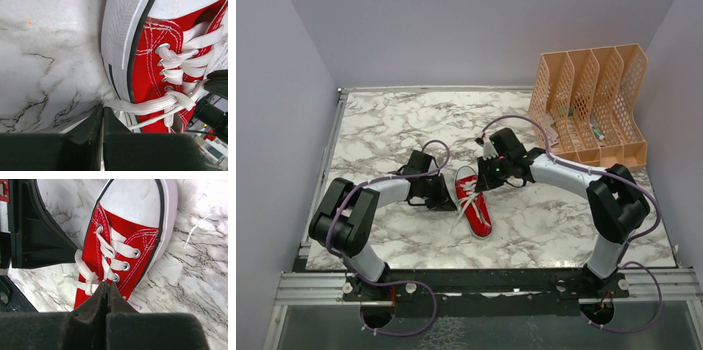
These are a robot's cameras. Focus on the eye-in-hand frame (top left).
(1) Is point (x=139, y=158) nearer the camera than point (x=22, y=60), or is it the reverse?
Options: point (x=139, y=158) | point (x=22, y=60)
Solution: point (x=139, y=158)
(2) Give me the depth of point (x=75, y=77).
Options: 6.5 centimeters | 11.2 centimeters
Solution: 11.2 centimeters
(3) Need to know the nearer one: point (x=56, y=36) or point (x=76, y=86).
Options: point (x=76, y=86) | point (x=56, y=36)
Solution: point (x=56, y=36)
